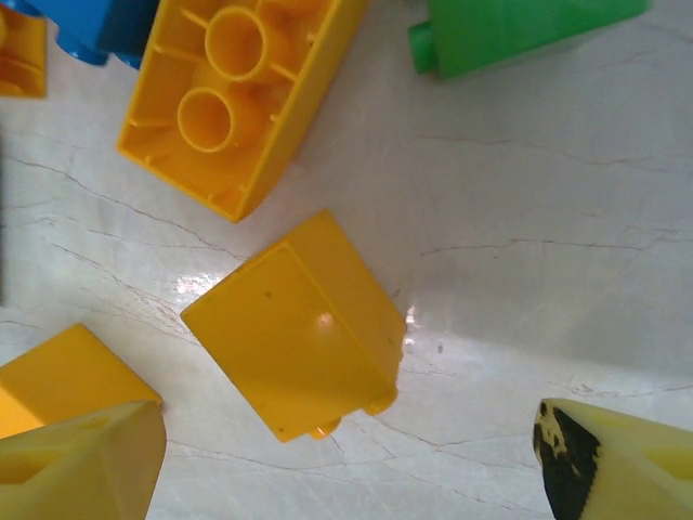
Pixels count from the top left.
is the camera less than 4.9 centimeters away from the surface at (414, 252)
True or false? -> False
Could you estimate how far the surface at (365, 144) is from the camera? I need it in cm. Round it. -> The z-distance from the camera to the surface at (365, 144) is 10 centimeters.
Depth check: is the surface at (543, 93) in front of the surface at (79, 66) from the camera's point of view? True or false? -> True
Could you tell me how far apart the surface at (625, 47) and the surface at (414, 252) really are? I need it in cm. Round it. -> The vector from the surface at (625, 47) to the surface at (414, 252) has a length of 6 centimeters.
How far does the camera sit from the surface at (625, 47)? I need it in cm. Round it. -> The depth of the surface at (625, 47) is 9 centimeters.
